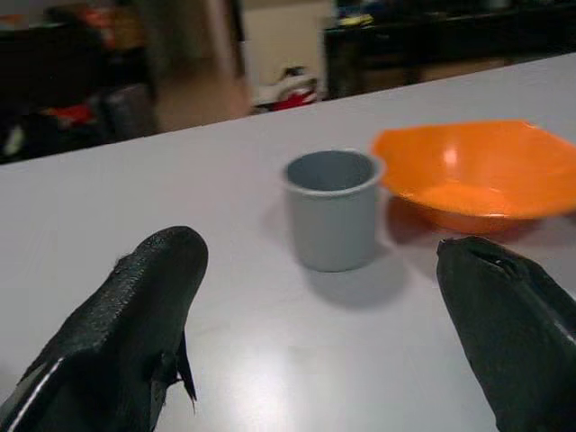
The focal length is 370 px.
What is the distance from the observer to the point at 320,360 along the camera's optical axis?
0.232 metres

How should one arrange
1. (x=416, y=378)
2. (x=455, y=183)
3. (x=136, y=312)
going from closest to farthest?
(x=136, y=312), (x=416, y=378), (x=455, y=183)

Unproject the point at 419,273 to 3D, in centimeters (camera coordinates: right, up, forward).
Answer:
(10.4, -4.6, 28.8)

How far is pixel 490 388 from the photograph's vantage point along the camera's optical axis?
8.3 centimetres

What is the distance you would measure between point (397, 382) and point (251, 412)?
8.6 cm

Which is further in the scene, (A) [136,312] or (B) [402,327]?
(B) [402,327]

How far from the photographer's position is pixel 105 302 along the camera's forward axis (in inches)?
2.50

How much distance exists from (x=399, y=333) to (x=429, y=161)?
0.736 feet

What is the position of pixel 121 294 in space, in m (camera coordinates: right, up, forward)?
(-0.029, -0.014, 0.065)

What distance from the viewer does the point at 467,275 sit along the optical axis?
0.280 feet

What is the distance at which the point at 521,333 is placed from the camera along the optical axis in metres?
0.070

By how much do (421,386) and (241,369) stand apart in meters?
0.109

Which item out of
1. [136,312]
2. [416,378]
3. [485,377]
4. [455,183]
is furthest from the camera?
[455,183]

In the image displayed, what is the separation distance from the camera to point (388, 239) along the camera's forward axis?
32.6cm

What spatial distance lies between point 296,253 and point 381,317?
0.287 ft

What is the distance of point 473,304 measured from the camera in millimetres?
85

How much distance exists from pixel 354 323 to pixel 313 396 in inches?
2.35

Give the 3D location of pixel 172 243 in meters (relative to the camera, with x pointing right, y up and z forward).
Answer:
(-0.027, -0.007, 0.086)

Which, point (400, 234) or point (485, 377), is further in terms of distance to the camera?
point (400, 234)

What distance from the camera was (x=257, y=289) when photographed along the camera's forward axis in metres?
0.294

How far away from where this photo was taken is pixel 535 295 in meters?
0.066

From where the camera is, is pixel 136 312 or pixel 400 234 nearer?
pixel 136 312
